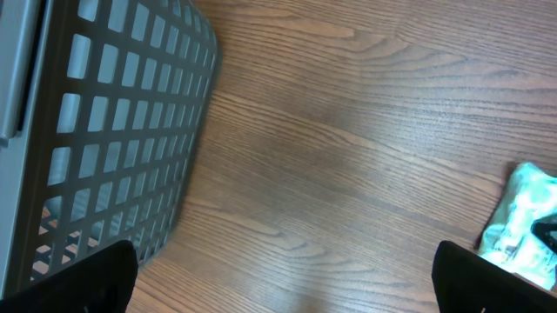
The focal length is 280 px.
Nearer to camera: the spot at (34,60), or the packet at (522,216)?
I'd say the spot at (34,60).

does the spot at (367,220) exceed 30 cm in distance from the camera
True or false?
true

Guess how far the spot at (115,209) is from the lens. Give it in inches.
Estimated at 10.4 in.

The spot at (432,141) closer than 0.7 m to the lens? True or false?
true

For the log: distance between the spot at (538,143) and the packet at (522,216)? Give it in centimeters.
8.6 cm

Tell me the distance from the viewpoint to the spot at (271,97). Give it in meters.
Looks like 0.387 m.

